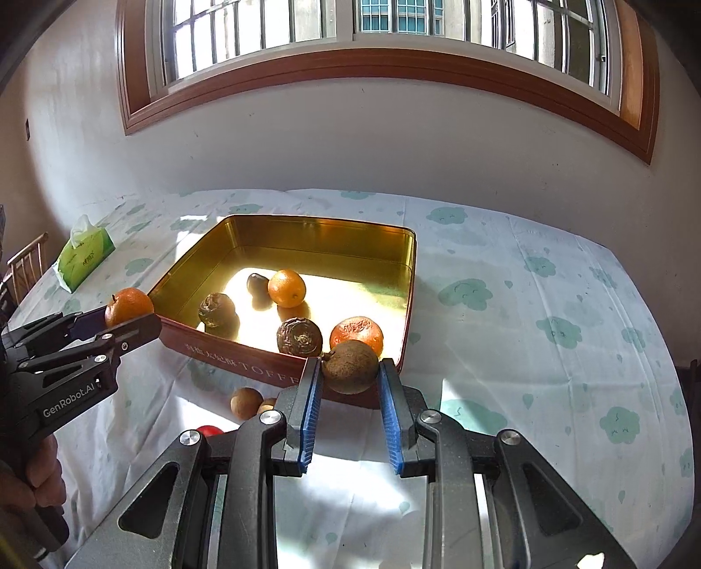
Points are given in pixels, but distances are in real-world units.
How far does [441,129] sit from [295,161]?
335 millimetres

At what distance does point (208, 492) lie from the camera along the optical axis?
0.052 meters

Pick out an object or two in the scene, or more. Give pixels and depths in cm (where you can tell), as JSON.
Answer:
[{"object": "red tomato", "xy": [209, 430]}, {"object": "chair", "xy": [24, 267]}, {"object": "brown round fruit", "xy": [351, 366], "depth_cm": 11.0}]

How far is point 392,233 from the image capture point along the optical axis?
0.280 m

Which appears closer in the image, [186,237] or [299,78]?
[186,237]

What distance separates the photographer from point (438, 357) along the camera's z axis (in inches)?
8.51

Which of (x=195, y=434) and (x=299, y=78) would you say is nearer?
(x=195, y=434)

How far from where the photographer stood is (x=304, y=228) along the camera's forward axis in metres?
0.306

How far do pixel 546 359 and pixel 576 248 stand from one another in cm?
29.0

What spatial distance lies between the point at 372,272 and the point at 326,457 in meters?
0.197

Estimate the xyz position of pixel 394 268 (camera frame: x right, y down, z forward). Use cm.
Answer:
(5.2, -3.3, 30.1)

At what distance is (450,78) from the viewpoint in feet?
1.174

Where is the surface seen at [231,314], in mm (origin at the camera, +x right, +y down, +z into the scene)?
(-113, 17, 242)

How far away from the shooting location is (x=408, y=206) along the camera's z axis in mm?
413

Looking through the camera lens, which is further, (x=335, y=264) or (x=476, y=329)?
(x=335, y=264)

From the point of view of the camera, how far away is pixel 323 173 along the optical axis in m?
0.572

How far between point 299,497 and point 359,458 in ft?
0.163

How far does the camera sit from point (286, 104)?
476mm
